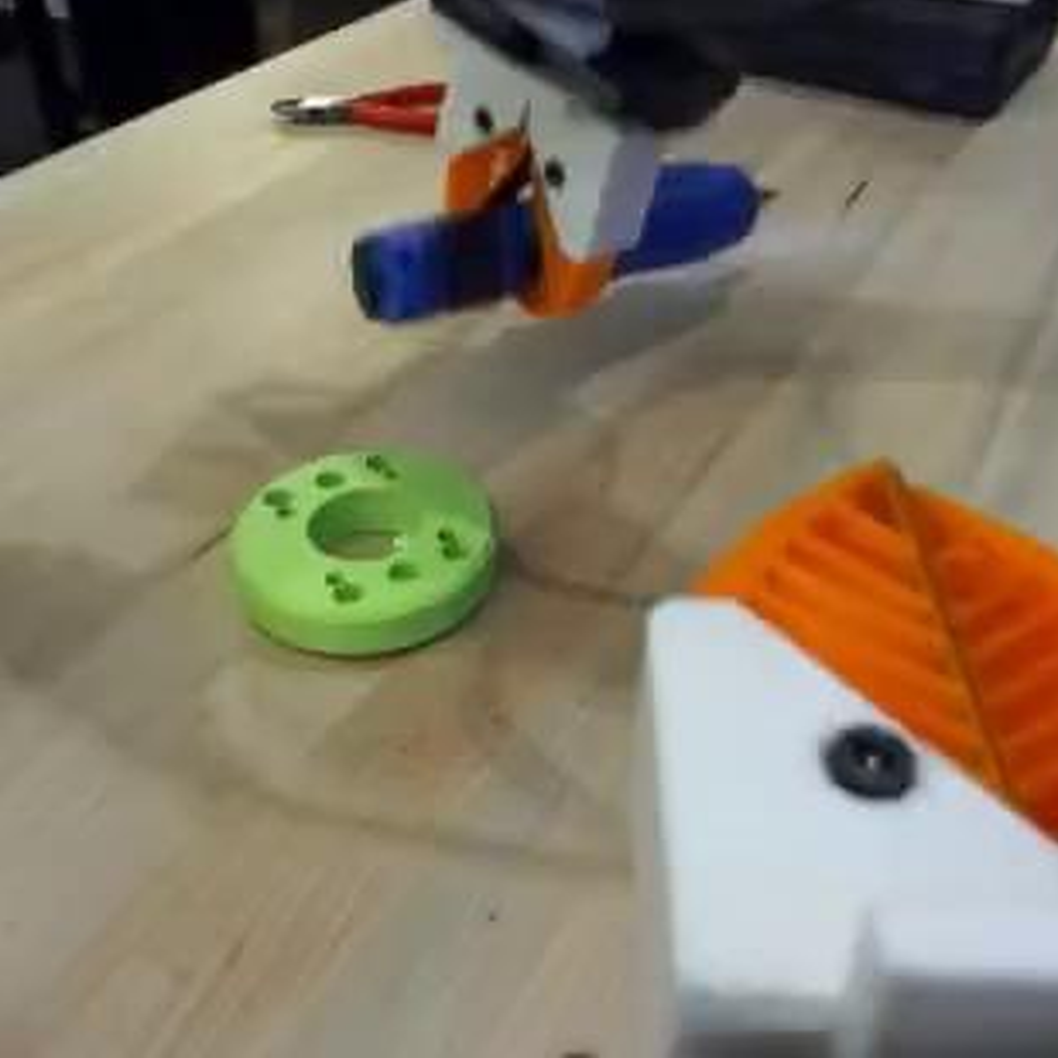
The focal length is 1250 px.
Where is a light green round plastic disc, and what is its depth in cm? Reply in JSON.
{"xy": [361, 542], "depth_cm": 43.6}
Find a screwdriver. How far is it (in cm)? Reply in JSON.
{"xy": [436, 268], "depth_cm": 46.2}
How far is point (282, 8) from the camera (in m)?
2.515
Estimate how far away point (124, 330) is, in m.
0.563
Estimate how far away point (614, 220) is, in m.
0.453
